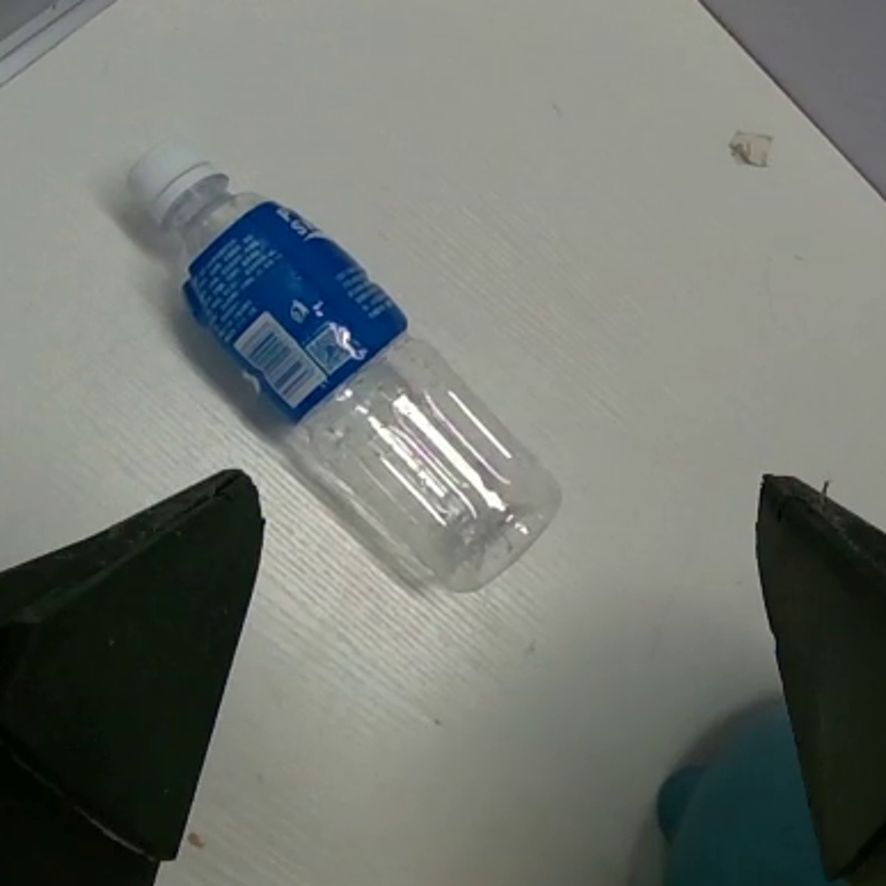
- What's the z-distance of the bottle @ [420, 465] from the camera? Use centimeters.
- 39.6 centimeters
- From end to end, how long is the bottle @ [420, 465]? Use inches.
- 8.6 inches
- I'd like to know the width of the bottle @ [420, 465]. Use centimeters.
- 6.0 centimeters
